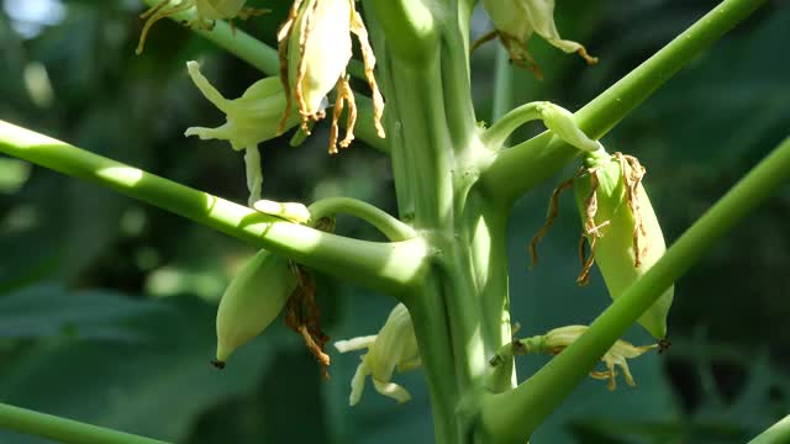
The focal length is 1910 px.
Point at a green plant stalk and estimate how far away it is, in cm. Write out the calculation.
Position in the image: (364, 215)
Endpoints: (311, 204), (416, 233)
Span in pixels = √((416 − 311)² + (233 − 204)²) = 109 px
Physical span ≈ 3.7 cm
Depth = focal length × physical span ÷ span in pixels = 1910 × 3.7 ÷ 109 = 64.8 cm
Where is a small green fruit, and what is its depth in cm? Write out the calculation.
Position in the image: (252, 301)
Endpoints: (212, 363), (282, 257)
Span in pixels = √((282 − 212)² + (363 − 257)²) = 127 px
Physical span ≈ 4.3 cm
Depth = focal length × physical span ÷ span in pixels = 1910 × 4.3 ÷ 127 = 64.7 cm
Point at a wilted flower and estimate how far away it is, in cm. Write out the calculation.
Position in the image: (245, 121)
Endpoints: (196, 62), (259, 199)
Span in pixels = √((259 − 196)² + (199 − 62)²) = 151 px
Physical span ≈ 5.1 cm
Depth = focal length × physical span ÷ span in pixels = 1910 × 5.1 ÷ 151 = 64.5 cm
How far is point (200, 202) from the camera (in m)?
0.607
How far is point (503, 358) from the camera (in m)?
0.646
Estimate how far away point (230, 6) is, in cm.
64.3
